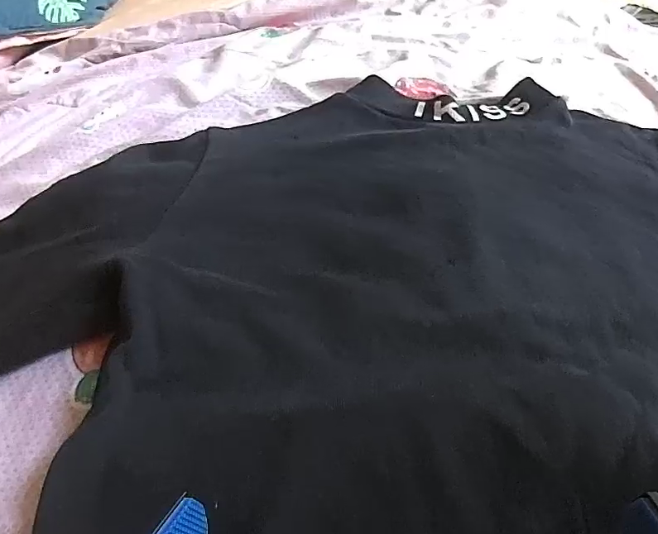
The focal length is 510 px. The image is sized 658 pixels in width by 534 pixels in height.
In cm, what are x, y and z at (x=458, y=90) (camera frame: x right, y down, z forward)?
(10.7, -16.0, 42.3)

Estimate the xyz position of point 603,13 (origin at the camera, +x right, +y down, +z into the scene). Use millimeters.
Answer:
(397, -418, 641)

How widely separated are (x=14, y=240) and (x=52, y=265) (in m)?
0.059

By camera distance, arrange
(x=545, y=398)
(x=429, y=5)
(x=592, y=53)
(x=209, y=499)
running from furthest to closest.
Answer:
(x=429, y=5), (x=592, y=53), (x=545, y=398), (x=209, y=499)

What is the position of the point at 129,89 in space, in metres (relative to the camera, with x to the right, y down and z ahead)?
(-0.202, -0.183, 0.465)

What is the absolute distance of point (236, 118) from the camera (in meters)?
0.392

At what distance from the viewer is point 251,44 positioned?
53.5cm

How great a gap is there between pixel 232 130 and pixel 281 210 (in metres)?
0.128

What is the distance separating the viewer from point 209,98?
0.424 metres

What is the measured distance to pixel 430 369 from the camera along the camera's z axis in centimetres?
19.0

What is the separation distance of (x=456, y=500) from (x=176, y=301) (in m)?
0.136

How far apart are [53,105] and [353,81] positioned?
0.325 m

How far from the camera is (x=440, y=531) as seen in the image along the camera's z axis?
0.467ft

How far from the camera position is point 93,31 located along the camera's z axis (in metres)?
0.847

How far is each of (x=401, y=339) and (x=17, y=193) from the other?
0.321m

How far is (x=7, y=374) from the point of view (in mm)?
221

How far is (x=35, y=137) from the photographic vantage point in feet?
1.374

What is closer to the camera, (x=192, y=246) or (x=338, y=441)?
(x=338, y=441)

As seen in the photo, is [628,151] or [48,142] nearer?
[628,151]

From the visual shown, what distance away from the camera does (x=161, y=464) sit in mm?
162

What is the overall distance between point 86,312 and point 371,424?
6.00 inches

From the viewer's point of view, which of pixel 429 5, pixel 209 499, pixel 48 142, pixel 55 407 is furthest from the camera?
pixel 429 5

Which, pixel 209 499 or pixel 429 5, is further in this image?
pixel 429 5
